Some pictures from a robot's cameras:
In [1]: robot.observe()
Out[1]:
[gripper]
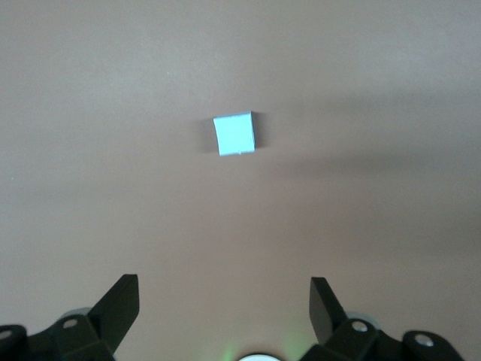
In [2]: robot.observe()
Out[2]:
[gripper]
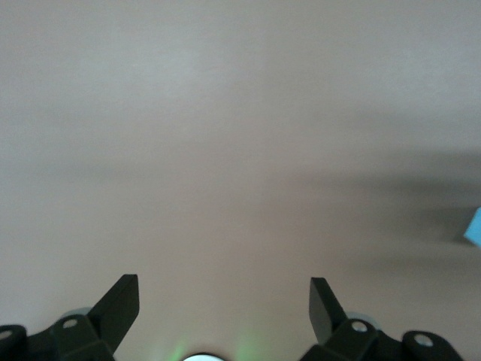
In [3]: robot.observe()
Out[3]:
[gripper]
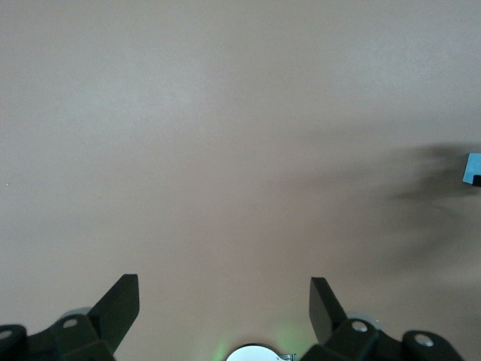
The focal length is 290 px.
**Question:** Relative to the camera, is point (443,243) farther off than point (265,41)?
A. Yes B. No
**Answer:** A. Yes

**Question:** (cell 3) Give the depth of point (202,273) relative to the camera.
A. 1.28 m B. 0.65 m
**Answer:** B. 0.65 m

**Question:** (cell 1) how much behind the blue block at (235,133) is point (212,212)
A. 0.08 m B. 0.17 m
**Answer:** A. 0.08 m

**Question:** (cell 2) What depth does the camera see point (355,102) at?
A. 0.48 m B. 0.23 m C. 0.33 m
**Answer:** A. 0.48 m

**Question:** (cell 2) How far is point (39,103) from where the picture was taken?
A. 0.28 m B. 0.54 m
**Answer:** B. 0.54 m

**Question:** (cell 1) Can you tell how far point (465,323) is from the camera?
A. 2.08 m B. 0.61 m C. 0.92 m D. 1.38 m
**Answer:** B. 0.61 m

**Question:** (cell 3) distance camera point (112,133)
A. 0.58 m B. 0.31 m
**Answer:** A. 0.58 m

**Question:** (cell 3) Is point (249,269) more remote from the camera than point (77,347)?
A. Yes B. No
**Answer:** A. Yes

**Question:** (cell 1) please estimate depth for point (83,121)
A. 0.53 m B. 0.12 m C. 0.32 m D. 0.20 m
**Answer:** A. 0.53 m

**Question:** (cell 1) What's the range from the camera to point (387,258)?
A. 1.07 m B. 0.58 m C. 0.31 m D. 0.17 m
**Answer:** B. 0.58 m

